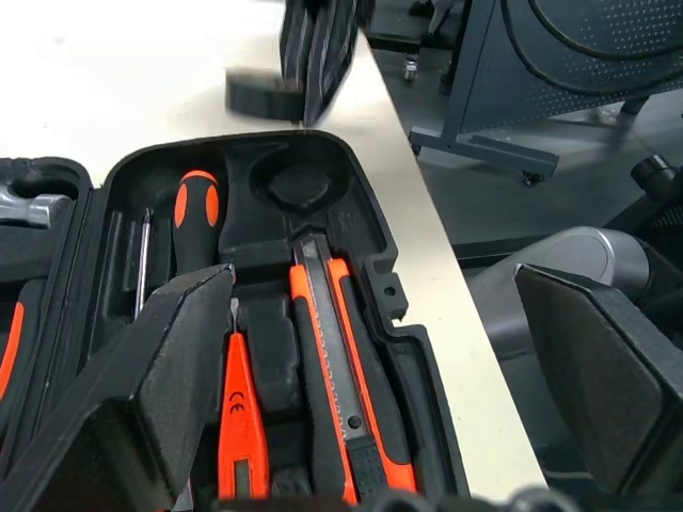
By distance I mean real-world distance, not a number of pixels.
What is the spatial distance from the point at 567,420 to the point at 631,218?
0.587m

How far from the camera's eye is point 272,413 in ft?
0.541

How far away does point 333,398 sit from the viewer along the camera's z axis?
6.55 inches

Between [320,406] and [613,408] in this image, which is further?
[320,406]

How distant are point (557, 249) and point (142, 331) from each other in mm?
404

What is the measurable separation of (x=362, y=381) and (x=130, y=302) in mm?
111

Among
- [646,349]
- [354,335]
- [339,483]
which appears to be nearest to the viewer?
[646,349]

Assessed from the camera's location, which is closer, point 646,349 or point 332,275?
point 646,349

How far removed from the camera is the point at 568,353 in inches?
3.19

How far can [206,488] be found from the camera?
0.486ft

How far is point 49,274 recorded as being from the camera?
18.5cm

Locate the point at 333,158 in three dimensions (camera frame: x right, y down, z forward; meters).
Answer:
(-0.004, -0.057, 0.244)

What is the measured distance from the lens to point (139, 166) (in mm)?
239

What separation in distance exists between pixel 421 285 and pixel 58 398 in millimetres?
159

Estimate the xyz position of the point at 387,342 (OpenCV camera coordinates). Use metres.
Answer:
(0.020, 0.036, 0.176)

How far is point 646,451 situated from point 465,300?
0.147m

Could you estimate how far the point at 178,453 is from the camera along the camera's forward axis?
0.070m

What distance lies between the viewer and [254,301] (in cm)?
19.1

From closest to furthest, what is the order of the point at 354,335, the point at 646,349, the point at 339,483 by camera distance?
the point at 646,349
the point at 339,483
the point at 354,335

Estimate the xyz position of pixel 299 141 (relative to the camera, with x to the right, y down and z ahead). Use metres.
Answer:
(-0.024, -0.068, 0.249)

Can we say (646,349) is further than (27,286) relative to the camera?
No

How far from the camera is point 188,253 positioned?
0.202m

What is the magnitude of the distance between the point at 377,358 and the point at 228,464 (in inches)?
2.70
